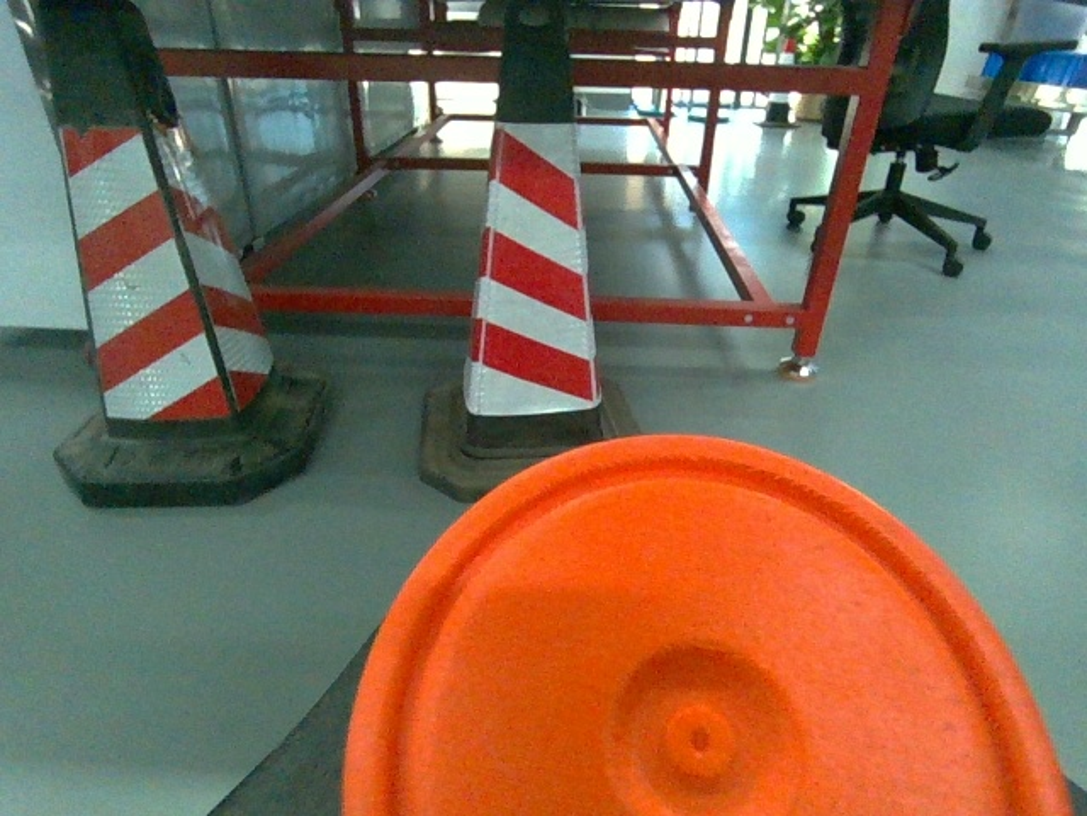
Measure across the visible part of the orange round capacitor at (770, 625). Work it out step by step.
Physical size ≈ 7.0 cm
Edge pixels: (381, 625), (992, 625)
Apparent size = 992 - 381 = 611 px
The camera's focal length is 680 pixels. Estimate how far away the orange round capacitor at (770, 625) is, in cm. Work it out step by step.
Distance from the camera = focal length × physical size / apparent size = 680 × 7.0 / 611 = 7.8 cm
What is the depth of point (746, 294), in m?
1.448
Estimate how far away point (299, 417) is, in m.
1.112
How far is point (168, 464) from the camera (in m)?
0.993
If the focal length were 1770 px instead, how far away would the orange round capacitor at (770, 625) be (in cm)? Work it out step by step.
Distance from the camera = focal length × physical size / apparent size = 1770 × 7.0 / 611 = 20.3 cm
